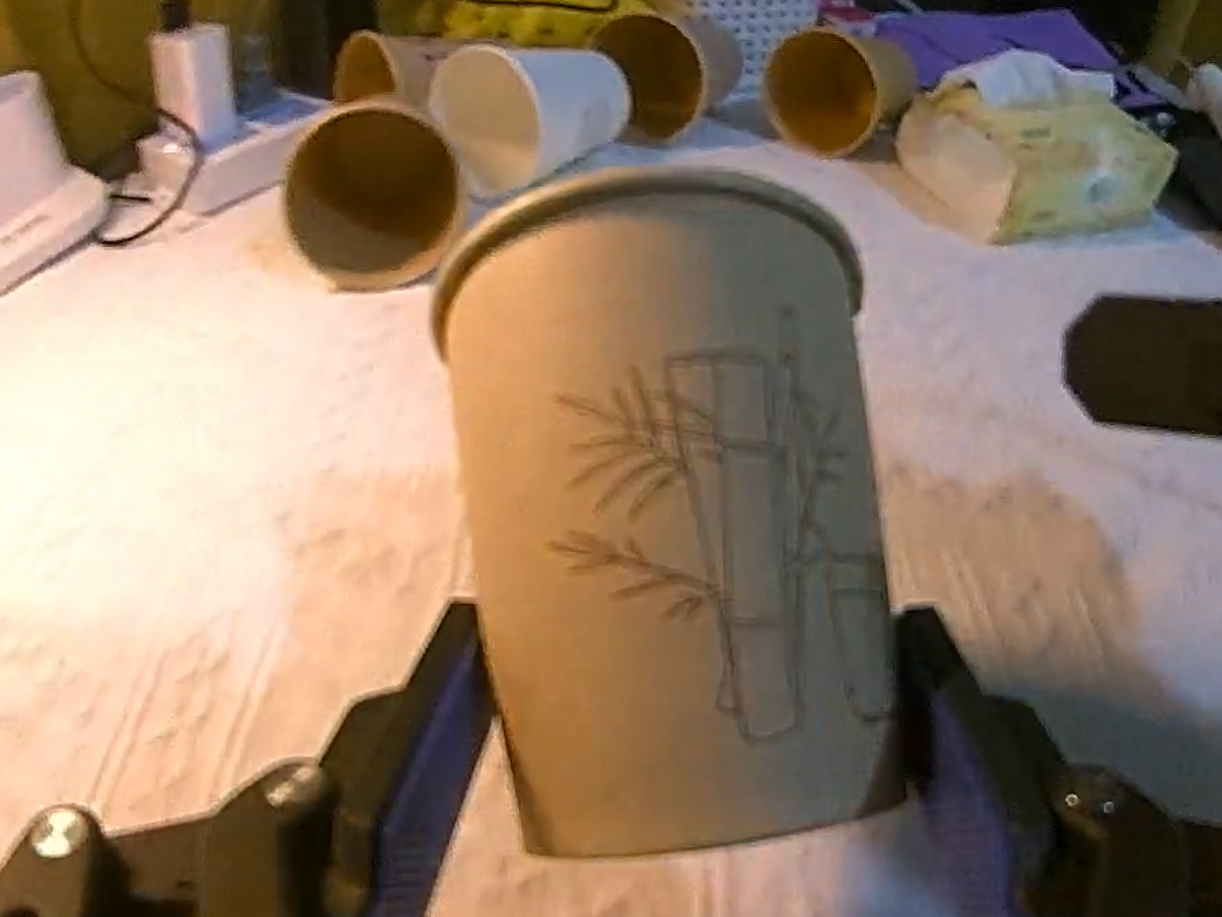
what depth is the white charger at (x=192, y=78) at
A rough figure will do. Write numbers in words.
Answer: Thirty-three centimetres
